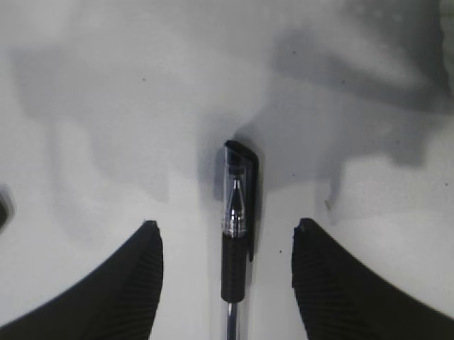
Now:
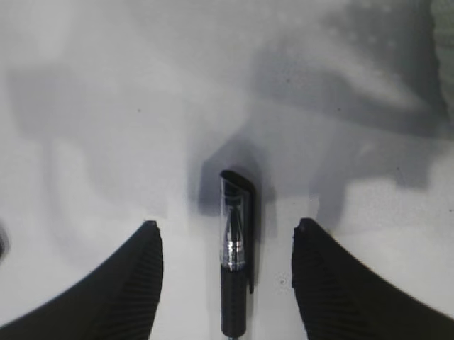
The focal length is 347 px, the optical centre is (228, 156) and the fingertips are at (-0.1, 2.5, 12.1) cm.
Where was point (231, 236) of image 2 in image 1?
[233, 204]
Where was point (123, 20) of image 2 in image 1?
out of view
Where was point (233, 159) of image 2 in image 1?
[237, 130]
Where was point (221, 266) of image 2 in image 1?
[223, 233]
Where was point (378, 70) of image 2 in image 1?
[382, 43]
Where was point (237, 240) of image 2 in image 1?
[239, 208]
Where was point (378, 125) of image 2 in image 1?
[380, 100]
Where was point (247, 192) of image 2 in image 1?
[250, 162]
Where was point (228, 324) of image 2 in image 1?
[228, 290]
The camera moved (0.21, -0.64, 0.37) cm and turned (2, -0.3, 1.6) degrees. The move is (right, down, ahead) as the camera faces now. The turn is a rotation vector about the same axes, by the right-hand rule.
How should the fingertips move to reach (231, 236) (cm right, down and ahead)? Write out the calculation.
Same point in image 1: (233, 204)
Lens distortion: small
Corrected for the turn = (233, 204) rotated by (-2, 0.3, -1.6) degrees = (236, 216)
Parallax in y = 216 - 236 = -20 px
Pixels from centre = 216 - 156 = 60 px
Depth = (focal length * move down - pixels from centre * move ahead) / parallax = (347 * (-0.64) - 60 * 0.37) / (-20) = (-222.08 - 22.2) / (-20) = -244.28 / (-20) = 12.2 cm
Right of the camera = (x - centre x) * depth / focal length = (231 - 228) * 12.2 / 347 = 0.1 cm
Down from the camera = (y - centre y) * depth / focal length = (236 - 156) * 12.2 / 347 = 2.8 cm
Offset = (right, down, depth) - fingertips = (0.1, 2.8, 12.2) - (-0.1, 2.5, 12.1) = (0.2, 0.3, 0.1) cm
Between the fingers? yes
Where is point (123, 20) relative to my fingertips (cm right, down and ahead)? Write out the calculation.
Same point in image 1: out of view, so can't triangulate
Depth ≈ 12.5 cm
Right of the camera = (x - centre x) * depth / focal length = (123 - 228) * 12.5 / 347 = -3.8 cm
Down from the camera = (y - centre y) * depth / focal length = (20 - 156) * 12.5 / 347 = -4.9 cm
Offset = (right, down, depth) - fingertips = (-3.8, -4.9, 12.5) - (-0.1, 2.5, 12.1) = (-3.7, -7.4, 0.4) cm
Between the fingers? no
